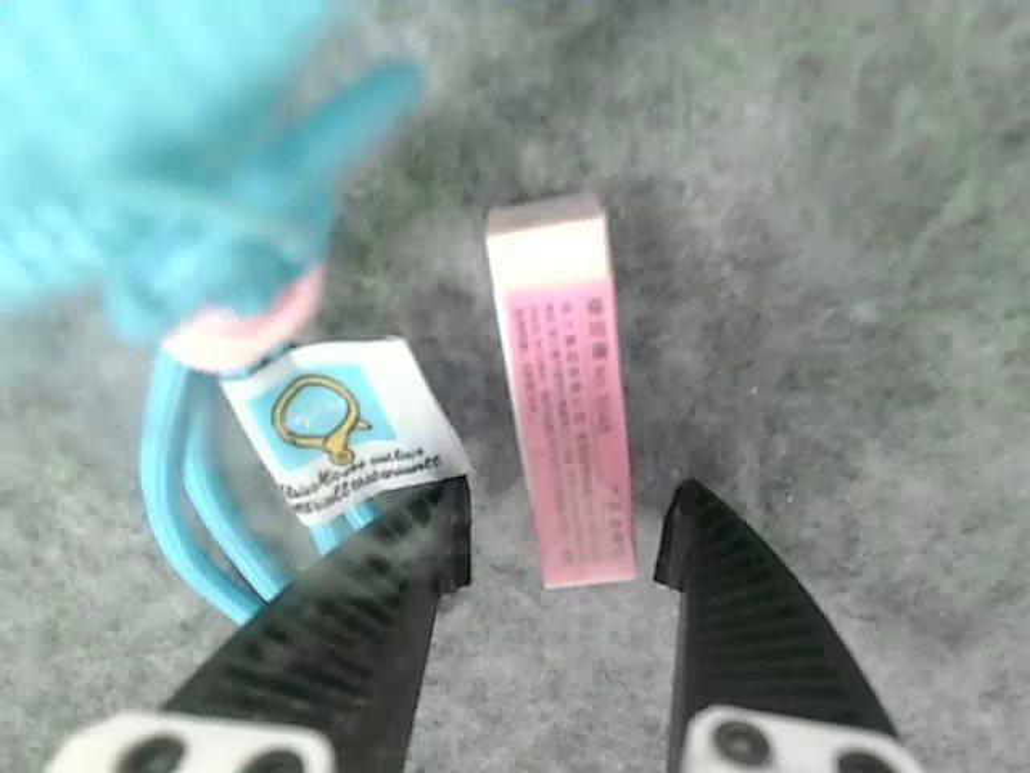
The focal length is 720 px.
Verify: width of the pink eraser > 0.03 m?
No
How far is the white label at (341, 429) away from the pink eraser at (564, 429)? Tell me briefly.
Estimated: 0.035 m.
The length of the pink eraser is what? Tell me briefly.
Probably 0.063 m.
